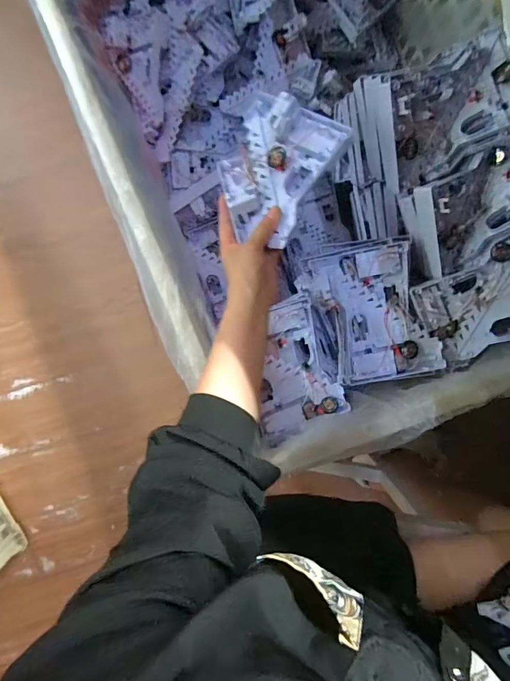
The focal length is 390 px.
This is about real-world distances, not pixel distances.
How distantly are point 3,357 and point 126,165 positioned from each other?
66.0 cm

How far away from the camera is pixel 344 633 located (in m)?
0.221

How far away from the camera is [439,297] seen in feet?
1.778

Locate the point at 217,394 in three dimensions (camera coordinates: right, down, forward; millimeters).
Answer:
(-37, 54, 382)

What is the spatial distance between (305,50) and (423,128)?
32.8 cm

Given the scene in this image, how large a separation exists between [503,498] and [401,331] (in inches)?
17.62

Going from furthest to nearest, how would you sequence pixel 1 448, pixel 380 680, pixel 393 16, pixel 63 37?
pixel 1 448
pixel 393 16
pixel 63 37
pixel 380 680

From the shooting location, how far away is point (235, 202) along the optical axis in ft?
1.508

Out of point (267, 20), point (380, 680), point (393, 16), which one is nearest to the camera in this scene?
point (380, 680)

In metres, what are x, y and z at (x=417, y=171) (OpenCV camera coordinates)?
(0.229, -0.238, 0.542)

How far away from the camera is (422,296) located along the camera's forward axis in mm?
538

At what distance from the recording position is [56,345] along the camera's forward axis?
90.2 centimetres

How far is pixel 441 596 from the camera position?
0.412m

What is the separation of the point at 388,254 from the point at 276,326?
0.184 metres

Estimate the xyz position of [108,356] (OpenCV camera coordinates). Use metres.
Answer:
(-0.342, 0.037, 0.899)

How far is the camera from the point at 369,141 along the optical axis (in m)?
0.583

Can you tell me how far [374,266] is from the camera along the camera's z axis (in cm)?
53.2

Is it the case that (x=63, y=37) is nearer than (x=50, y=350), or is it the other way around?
(x=63, y=37)

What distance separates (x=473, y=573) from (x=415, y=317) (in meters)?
0.313

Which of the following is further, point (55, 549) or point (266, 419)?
point (55, 549)

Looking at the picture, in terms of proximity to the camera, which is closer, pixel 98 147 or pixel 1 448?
pixel 98 147

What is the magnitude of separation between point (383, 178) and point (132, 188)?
35.5cm

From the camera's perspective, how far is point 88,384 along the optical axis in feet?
2.948
